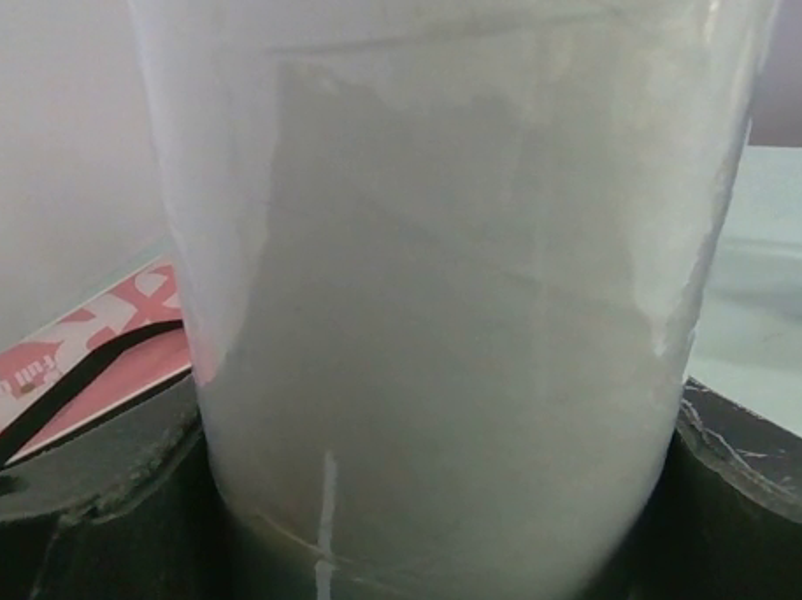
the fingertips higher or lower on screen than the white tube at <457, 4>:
lower
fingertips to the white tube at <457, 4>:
10.2cm
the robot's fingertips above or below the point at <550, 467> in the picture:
above
